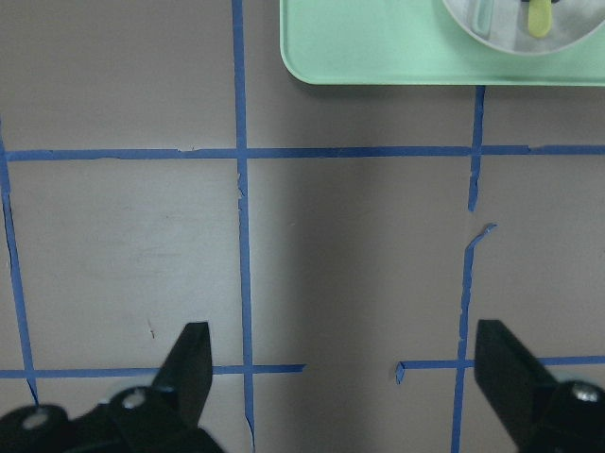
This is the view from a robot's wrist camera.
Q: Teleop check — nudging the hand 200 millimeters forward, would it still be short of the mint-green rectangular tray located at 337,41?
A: yes
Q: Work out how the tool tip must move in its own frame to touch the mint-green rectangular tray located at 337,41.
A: right 7 millimeters, then up 155 millimeters, then forward 302 millimeters
